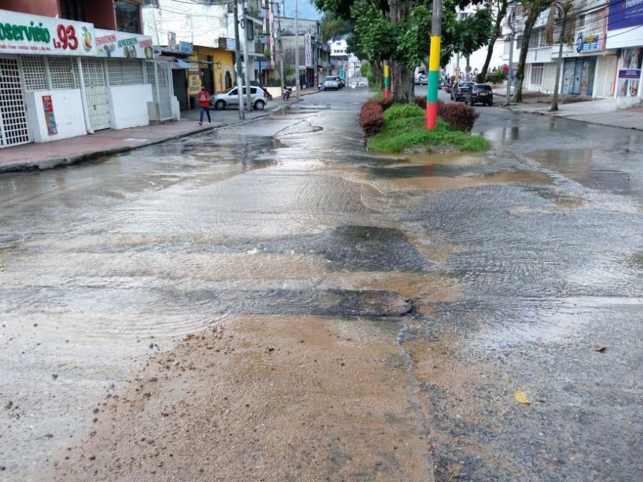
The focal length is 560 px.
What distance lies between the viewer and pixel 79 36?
64.9 ft

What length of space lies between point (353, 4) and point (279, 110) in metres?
10.6

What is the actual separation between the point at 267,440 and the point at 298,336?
138 cm

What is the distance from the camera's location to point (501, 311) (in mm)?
5137

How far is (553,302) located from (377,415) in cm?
259

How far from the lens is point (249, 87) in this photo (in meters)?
35.2

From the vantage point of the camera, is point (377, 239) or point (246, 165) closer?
point (377, 239)

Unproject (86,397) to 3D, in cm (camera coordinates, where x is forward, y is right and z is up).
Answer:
(378, -160, -107)

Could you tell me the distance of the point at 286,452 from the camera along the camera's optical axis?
10.6ft

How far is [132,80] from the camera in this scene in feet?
81.5

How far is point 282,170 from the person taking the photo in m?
12.9

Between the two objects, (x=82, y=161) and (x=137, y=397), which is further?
(x=82, y=161)

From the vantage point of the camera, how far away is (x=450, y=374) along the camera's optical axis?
4087 millimetres

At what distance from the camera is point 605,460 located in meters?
3.18

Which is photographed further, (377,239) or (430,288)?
(377,239)

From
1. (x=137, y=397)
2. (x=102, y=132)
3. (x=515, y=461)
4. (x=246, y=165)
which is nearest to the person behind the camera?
(x=515, y=461)

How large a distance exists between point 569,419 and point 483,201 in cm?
628

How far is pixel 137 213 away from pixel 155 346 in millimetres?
4883

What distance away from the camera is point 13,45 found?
16.5 meters

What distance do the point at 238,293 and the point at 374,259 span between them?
1798mm

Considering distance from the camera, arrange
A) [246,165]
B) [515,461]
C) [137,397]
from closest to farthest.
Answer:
1. [515,461]
2. [137,397]
3. [246,165]

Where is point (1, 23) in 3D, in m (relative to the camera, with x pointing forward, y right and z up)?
(15.87, -9.14, 6.21)

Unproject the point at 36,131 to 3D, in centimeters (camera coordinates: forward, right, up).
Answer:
(1843, -946, 364)
